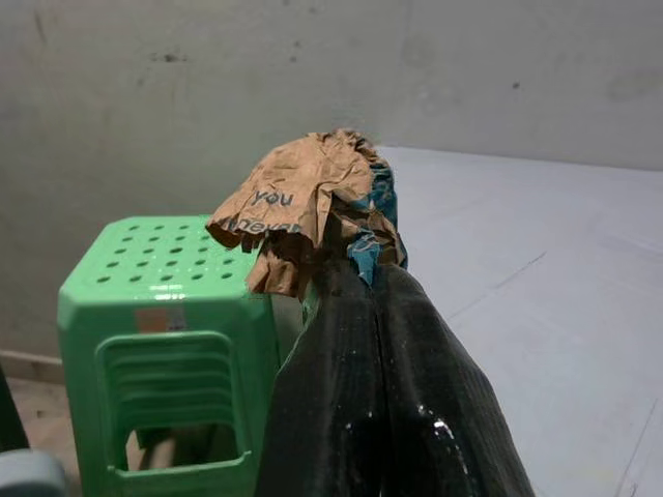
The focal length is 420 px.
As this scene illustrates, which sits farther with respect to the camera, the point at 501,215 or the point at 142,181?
the point at 142,181

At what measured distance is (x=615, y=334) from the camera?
27.2cm

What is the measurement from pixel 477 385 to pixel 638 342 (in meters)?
0.270

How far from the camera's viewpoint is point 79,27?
76.9 cm

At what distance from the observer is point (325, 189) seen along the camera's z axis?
0.115 meters

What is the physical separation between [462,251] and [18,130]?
0.890 metres

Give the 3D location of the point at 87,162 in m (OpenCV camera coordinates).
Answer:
(-0.491, -0.172, 0.830)

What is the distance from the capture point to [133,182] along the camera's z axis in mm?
839

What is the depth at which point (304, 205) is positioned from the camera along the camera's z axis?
109 millimetres

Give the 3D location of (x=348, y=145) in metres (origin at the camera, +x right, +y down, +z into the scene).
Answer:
(0.005, -0.036, 0.147)

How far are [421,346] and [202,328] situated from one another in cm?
52.9

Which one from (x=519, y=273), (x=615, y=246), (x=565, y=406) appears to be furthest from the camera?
(x=615, y=246)

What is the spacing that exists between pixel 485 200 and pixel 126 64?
2.275 ft

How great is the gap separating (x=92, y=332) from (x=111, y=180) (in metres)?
0.418

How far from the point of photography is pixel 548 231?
1.411 ft

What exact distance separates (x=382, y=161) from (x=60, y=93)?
34.85 inches

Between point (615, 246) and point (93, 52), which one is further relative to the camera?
point (93, 52)

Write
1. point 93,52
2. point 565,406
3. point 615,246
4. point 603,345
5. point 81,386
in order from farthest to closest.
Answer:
point 93,52
point 81,386
point 615,246
point 603,345
point 565,406

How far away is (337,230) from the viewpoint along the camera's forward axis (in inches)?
4.40

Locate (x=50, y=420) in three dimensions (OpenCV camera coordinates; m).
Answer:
(-0.713, 0.432, 1.049)

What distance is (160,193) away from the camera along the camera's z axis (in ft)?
2.767

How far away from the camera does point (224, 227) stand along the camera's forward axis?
0.378 feet

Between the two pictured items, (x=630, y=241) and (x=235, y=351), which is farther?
(x=235, y=351)
